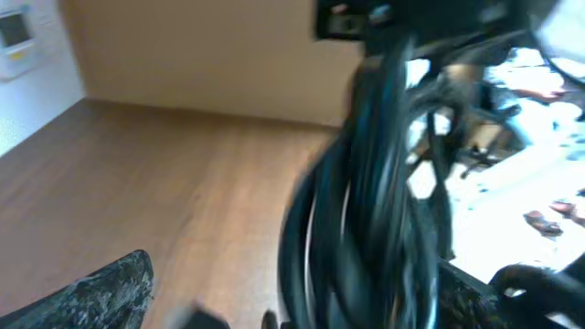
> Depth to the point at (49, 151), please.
648 millimetres.
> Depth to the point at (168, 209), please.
557 millimetres.
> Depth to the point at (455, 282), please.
79 millimetres.
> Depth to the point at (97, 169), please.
620 millimetres.
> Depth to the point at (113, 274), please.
75 millimetres.
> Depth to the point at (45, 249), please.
457 millimetres.
